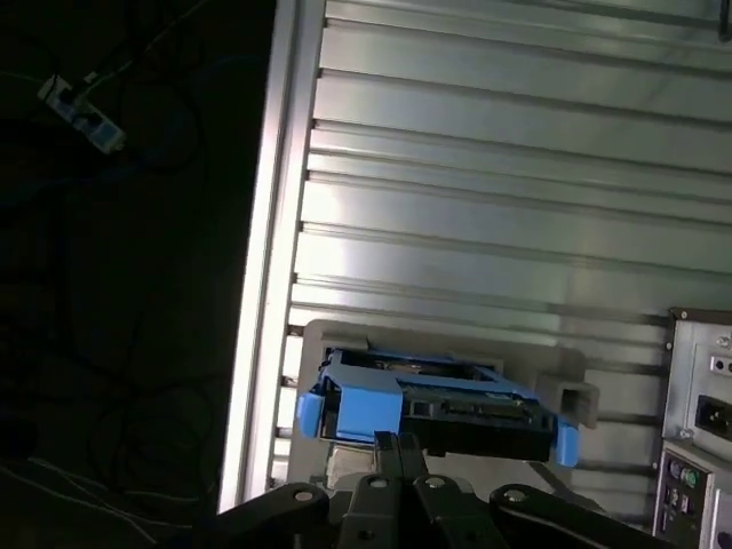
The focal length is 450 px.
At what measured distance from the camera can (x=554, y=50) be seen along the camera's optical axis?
35.2 cm

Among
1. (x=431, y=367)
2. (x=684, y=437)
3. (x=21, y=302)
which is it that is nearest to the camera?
(x=431, y=367)

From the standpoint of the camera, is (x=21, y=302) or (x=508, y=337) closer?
(x=508, y=337)

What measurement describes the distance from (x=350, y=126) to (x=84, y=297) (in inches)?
42.28

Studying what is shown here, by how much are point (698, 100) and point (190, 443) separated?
4.014ft

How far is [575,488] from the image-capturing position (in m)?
0.35

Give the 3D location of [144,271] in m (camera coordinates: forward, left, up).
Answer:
(1.150, 0.565, 0.023)

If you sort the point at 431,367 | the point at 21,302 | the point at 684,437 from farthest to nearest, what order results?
the point at 21,302 → the point at 684,437 → the point at 431,367

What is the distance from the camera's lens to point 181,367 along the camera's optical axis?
45.60 inches

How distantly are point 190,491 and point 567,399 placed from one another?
3.725 feet

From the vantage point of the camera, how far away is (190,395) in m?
1.16

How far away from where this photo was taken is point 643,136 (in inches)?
13.95

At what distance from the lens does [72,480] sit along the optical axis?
1.16m

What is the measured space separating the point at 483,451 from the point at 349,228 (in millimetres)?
202

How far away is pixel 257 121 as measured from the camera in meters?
1.16

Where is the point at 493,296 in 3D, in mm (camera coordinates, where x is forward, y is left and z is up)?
(351, -99, -13)

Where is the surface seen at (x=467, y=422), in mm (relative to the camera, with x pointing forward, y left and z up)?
(195, -44, -61)

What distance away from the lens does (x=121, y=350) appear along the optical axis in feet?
3.77

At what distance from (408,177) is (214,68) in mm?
1028

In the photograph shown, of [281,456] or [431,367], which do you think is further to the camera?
[281,456]

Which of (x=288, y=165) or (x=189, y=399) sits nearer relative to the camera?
(x=288, y=165)

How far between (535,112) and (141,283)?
1075 mm

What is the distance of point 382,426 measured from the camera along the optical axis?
0.620ft
